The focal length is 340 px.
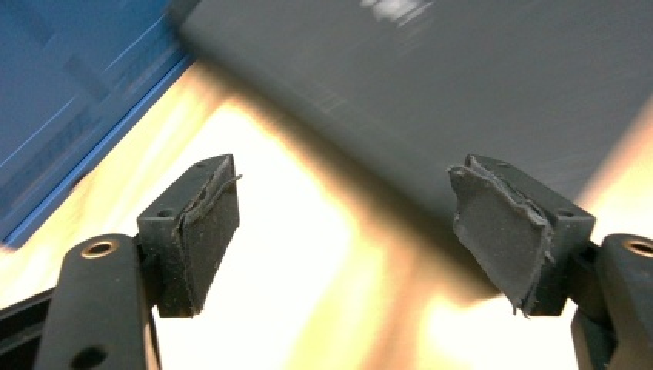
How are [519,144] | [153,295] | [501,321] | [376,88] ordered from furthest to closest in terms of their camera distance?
[376,88] → [519,144] → [501,321] → [153,295]

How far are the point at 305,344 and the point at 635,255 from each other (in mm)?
105

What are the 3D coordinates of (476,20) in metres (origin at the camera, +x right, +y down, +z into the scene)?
(0.091, -0.100, 0.202)

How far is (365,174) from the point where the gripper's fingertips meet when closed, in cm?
5.5

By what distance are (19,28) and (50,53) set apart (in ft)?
0.043

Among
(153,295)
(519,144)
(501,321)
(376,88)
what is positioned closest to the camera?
(153,295)

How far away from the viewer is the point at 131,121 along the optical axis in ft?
0.623

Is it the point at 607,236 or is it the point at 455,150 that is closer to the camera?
the point at 607,236

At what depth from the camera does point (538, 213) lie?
77 millimetres

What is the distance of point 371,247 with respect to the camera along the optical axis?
144 millimetres

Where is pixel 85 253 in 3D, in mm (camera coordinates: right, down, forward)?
(-48, 14, 66)

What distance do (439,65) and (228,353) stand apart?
0.582 ft

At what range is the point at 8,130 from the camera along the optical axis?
14.3cm

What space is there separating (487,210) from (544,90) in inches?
4.70

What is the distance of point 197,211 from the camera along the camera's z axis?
0.250ft

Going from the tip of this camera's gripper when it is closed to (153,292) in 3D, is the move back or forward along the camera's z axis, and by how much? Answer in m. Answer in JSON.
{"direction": "back", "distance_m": 0.040}

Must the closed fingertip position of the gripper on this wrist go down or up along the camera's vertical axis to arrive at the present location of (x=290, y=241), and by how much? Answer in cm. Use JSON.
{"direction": "down", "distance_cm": 2.9}

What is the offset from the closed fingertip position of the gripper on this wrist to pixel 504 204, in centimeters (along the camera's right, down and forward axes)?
(4.1, 1.0, -2.1)

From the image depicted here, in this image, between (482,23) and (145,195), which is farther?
(482,23)

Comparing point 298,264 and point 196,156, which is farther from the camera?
point 196,156

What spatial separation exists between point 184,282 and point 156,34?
0.556 ft

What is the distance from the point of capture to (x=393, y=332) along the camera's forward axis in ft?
0.419

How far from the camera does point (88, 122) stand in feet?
0.564

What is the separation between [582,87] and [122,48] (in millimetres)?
241

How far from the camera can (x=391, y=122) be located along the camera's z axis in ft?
0.566

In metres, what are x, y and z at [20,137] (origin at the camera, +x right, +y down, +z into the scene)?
(-0.136, -0.021, 0.148)

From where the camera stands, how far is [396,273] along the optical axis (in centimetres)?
13.8
